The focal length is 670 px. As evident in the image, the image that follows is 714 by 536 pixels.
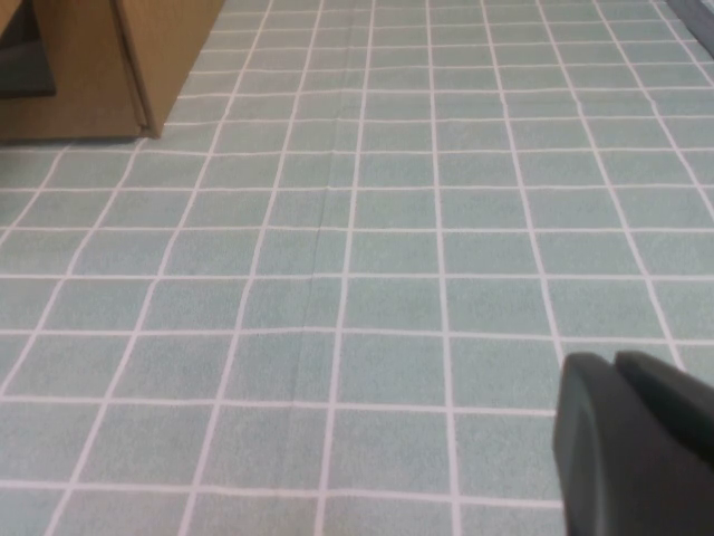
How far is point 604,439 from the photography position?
6.7 cm

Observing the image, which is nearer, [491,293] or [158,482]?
[158,482]

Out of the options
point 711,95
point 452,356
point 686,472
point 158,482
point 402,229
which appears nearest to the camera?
point 686,472

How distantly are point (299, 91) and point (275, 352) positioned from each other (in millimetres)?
263

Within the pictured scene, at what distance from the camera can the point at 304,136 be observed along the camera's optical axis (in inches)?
17.81

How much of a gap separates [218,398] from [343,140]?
0.723ft

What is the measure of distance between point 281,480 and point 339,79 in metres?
0.346

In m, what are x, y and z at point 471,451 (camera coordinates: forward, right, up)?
(0.261, 0.048, -0.068)

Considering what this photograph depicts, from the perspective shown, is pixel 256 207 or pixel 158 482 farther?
pixel 256 207

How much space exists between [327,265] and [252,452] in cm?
11.6

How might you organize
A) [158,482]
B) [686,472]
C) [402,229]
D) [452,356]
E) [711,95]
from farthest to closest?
[711,95], [402,229], [452,356], [158,482], [686,472]

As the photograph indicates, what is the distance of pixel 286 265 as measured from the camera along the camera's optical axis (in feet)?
1.154

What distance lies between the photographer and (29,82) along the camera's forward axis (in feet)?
1.378

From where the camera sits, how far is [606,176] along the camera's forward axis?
39.8cm

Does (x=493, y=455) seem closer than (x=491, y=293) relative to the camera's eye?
Yes

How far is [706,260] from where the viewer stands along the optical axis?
33.9cm

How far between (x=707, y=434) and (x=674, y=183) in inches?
14.13

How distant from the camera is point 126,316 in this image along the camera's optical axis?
328mm

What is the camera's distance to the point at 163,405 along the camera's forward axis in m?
0.285

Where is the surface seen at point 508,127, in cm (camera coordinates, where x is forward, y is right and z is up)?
(44.9, 10.6, 9.8)

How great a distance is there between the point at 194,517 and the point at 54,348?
118 millimetres

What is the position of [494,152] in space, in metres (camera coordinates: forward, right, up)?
(0.426, 0.092, 0.078)

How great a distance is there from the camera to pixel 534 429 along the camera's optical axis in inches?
10.53
